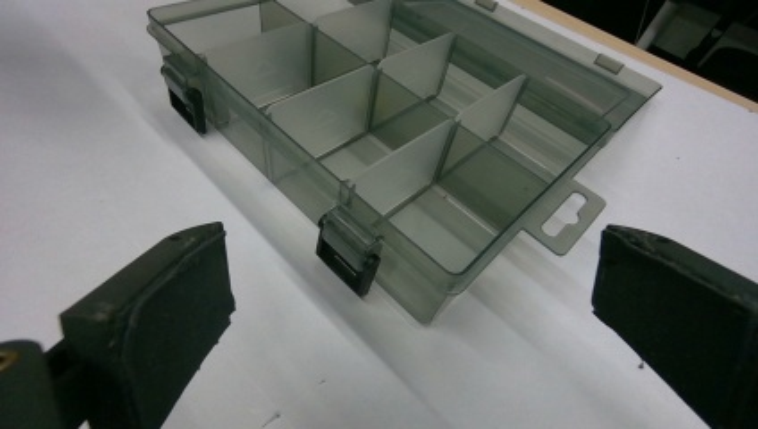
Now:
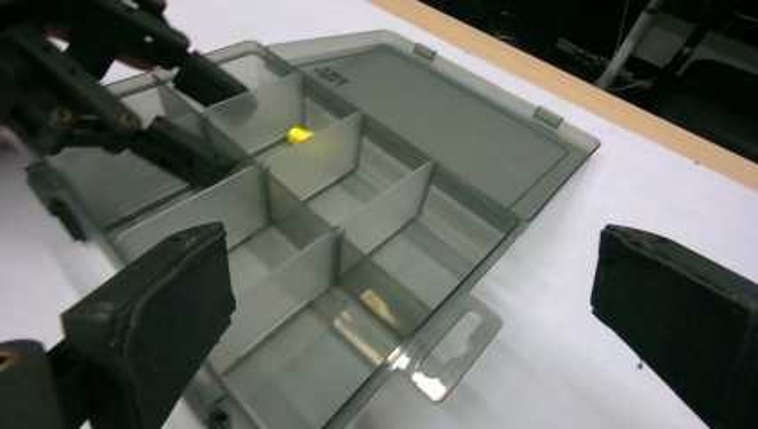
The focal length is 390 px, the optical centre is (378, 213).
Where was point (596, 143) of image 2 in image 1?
[656, 88]
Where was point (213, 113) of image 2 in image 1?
[323, 23]
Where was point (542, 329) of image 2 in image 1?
hidden
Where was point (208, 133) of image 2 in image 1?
[316, 42]
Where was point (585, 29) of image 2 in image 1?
[606, 18]
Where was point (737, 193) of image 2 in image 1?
out of view
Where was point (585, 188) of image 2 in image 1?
[647, 125]
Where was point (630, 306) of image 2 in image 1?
on the gripper
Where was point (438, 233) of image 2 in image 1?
[519, 150]
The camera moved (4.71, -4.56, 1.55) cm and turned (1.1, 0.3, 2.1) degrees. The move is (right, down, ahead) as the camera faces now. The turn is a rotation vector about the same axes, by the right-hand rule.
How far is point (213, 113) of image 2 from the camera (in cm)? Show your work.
Match in image 1: (323, 23)
Lens distortion: small
With the camera's turn undone = (323, 23) rotated by (-1.1, -0.3, -2.1) degrees = (315, 34)
Parallax in x = 315 − 213 = 102 px
Pixels from centre = 315 − 378 = -63 px
Depth = (focal length × move right − pixels from centre × move ahead) / parallax = (390 × 4.71 − (-63) × 1.55) / 102 = (1836.9 − (-97.65)) / 102 = 1934.55 / 102 = 19.0 cm
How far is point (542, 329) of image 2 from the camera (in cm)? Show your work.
Match in image 1: hidden, so can't triangulate
Depth ≈ 18.4 cm
